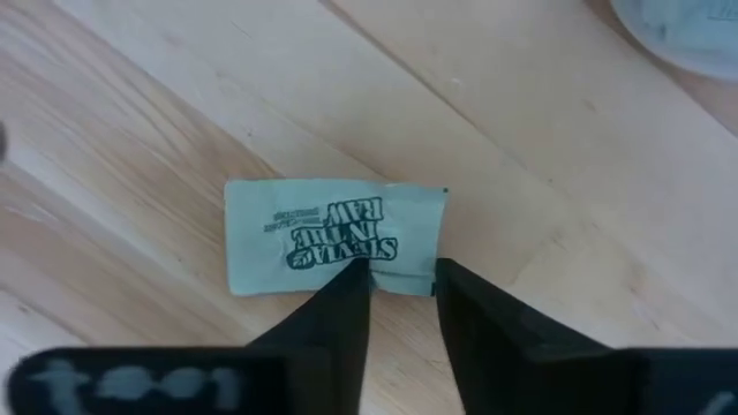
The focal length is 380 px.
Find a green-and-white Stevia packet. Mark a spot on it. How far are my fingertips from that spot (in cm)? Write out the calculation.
Where the fingertips would meet: at (406, 276), depth ~ 11.0 cm
Green-and-white Stevia packet: at (311, 224), depth ~ 9.7 cm
Ahead = object depth - fingertip depth = 9.7 - 11.0 = -1.3 cm
Right of the fingertips ~ -2.6 cm
Down from the fingertips ~ -1.6 cm
Total distance = sqrt(ahead**2 + right**2 + down**2) = sqrt((-1.3)**2 + (-2.6)**2 + (-1.6)**2) = 3.3 cm
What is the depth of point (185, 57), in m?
0.099
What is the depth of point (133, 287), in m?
0.107
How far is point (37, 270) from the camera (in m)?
0.106
